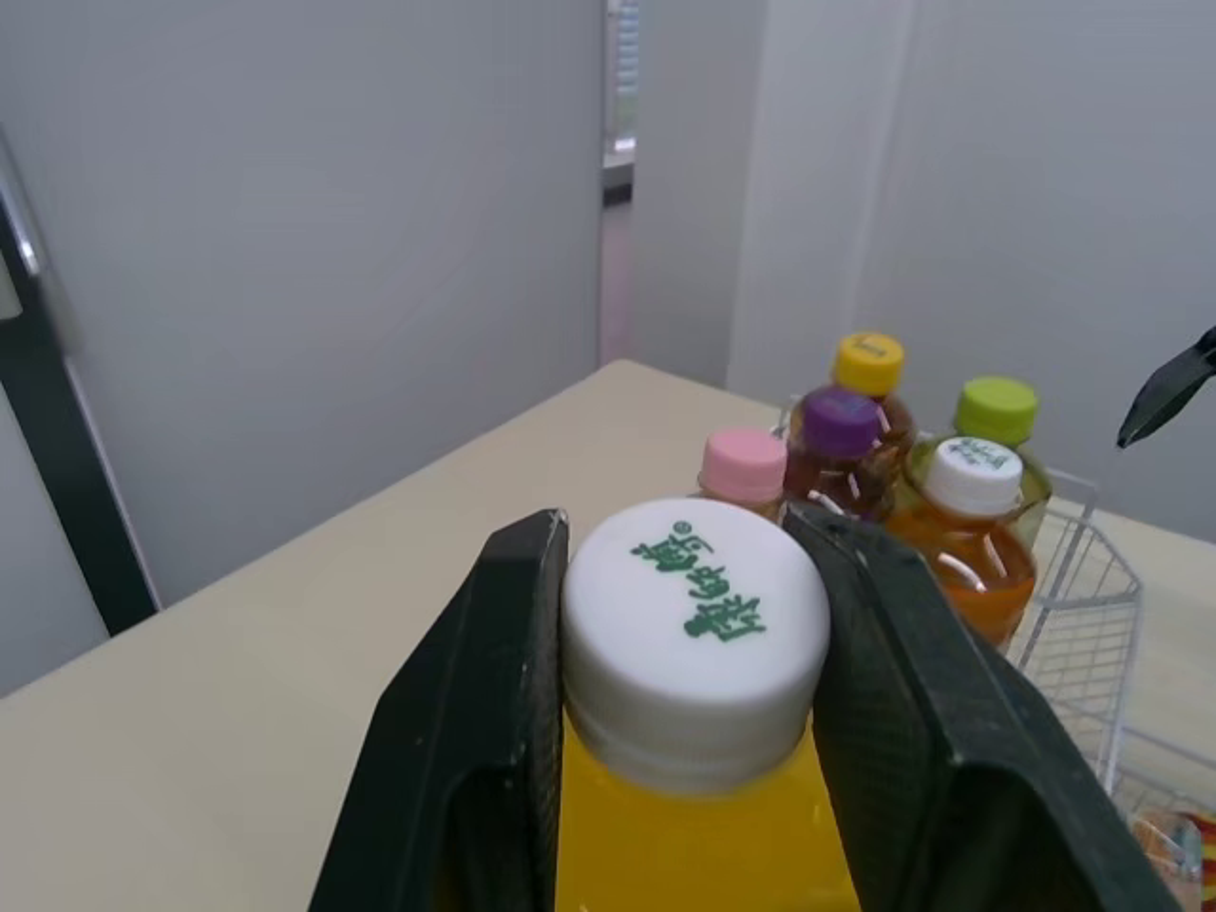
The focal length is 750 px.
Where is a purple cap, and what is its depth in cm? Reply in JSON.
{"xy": [842, 426], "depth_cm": 32.4}
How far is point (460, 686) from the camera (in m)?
0.063
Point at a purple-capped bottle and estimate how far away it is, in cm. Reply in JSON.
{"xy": [833, 474], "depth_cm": 33.3}
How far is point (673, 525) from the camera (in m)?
0.091
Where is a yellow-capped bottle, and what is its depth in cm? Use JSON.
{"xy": [694, 607], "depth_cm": 8.0}
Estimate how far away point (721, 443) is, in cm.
27.2
